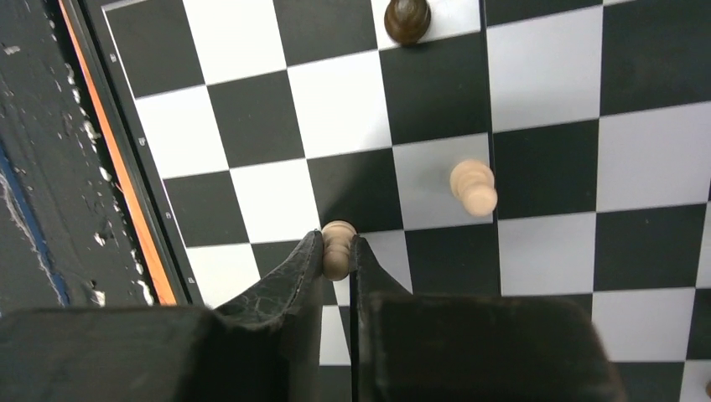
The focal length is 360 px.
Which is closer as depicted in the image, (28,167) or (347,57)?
(347,57)

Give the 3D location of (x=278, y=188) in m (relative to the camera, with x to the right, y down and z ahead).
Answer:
(-0.031, -0.005, 0.154)

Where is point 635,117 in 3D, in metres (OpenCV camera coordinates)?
(0.097, -0.028, 0.122)

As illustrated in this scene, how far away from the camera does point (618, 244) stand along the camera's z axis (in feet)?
0.45

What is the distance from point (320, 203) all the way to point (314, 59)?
5.7cm

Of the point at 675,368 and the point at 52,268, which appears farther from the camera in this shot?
the point at 52,268

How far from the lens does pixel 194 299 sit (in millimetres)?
185

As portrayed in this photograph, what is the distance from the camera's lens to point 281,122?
0.14 m

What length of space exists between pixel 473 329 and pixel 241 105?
0.14 m

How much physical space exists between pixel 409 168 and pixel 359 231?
0.04 meters

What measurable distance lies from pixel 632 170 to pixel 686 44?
42mm

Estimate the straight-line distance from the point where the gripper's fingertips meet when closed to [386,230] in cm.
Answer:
2.1

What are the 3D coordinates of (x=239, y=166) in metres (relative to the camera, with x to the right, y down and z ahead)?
(-0.048, -0.014, 0.154)

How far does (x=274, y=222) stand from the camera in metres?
0.16

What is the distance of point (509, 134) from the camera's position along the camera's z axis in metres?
0.13

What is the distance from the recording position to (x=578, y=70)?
4.74 inches

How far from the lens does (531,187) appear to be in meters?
0.14

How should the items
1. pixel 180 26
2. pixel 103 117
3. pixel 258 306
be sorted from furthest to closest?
1. pixel 103 117
2. pixel 180 26
3. pixel 258 306

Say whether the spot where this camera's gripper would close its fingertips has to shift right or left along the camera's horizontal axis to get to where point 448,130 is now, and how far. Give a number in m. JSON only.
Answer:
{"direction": "right", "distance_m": 0.042}

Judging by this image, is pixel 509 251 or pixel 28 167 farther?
pixel 28 167

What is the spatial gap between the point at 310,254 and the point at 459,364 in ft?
0.29

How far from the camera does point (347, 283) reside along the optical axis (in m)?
0.17

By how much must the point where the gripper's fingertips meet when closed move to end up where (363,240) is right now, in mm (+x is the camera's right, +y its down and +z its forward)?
(10, -3, -17)

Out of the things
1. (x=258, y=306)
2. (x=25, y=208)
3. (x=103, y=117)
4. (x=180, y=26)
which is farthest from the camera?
(x=25, y=208)

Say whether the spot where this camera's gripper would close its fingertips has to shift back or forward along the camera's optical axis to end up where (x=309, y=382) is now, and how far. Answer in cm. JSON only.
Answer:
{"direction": "back", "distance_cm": 5.0}

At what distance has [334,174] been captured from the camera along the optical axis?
148mm

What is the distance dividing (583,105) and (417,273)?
0.09 meters
